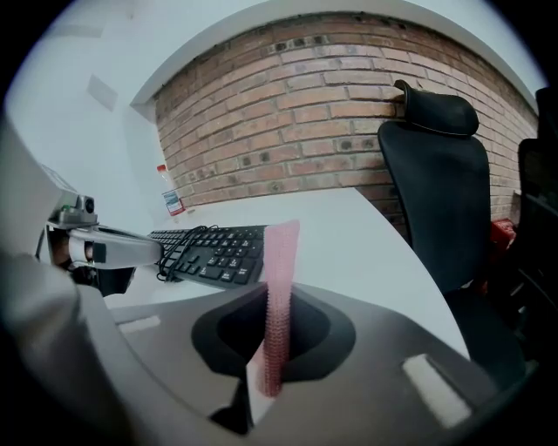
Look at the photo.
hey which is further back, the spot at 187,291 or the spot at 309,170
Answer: The spot at 309,170
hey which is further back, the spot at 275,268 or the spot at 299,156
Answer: The spot at 299,156
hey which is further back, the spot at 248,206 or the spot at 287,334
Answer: The spot at 248,206
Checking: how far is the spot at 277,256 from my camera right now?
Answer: 9.4 centimetres
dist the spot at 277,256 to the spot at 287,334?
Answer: 6.0 centimetres
